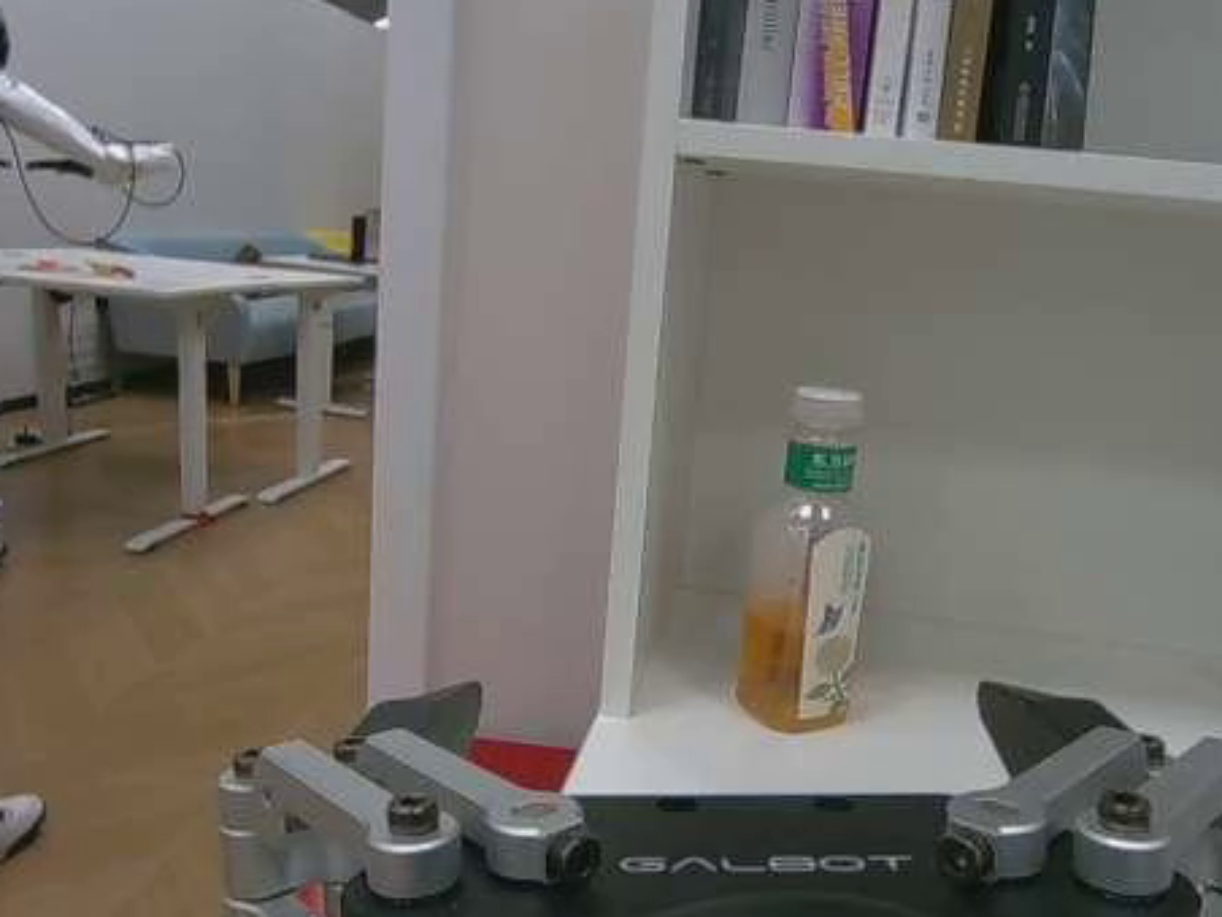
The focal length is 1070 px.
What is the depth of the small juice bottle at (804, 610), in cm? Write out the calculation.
True size ≈ 20.6 cm
Opposite edges: (790, 732), (830, 388)
Size in pixels = sqrt((830 - 790)^2 + (732 - 388)^2) = 346 px
Distance = focal length * true size / size in pixels = 1070 * 20.6 / 346 = 63.7 cm
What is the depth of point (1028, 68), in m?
0.580
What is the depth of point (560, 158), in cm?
82.1
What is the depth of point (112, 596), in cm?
269.9
